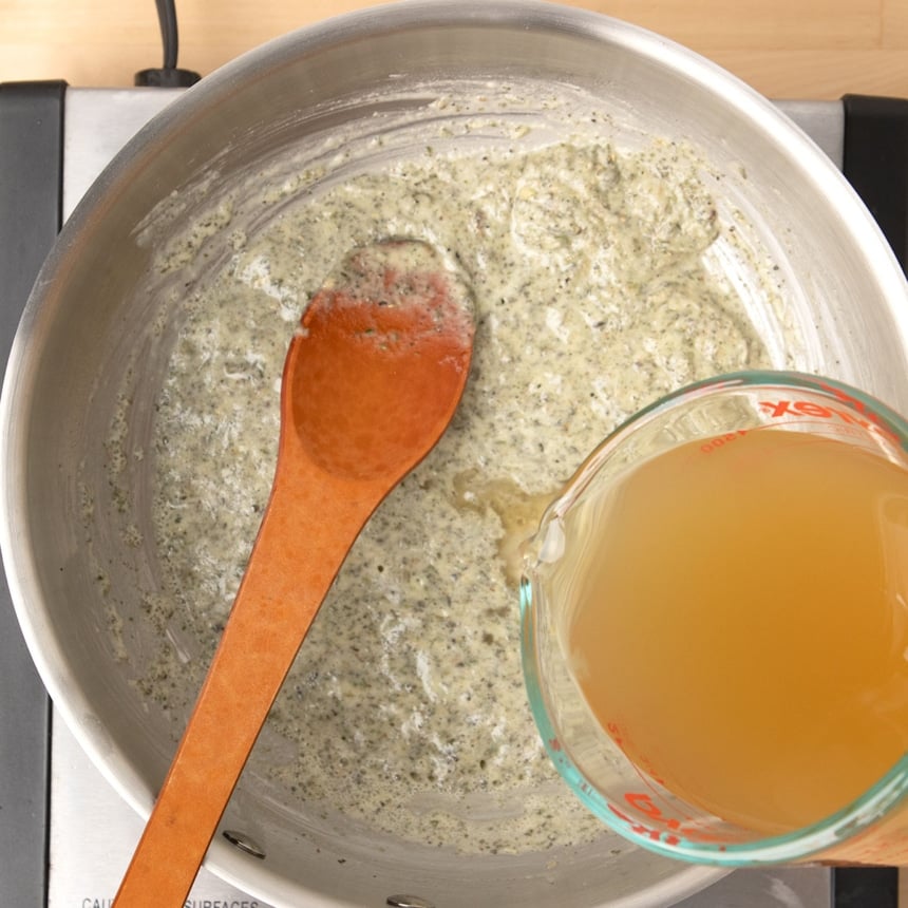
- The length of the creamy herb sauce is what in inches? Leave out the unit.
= 9.6
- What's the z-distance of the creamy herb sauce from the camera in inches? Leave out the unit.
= 19.8
